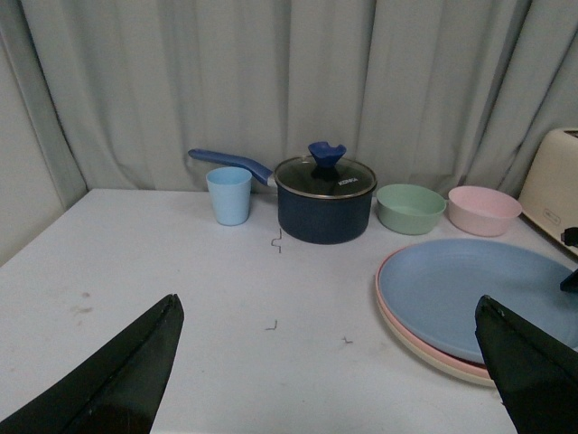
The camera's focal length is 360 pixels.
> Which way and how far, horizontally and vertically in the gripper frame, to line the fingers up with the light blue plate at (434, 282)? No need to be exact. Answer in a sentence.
It's 8 inches to the right and 10 inches down in the gripper's frame.
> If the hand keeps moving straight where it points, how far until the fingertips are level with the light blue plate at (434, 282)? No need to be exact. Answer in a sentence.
To be level with the light blue plate at (434, 282), the gripper must still advance 12 inches.
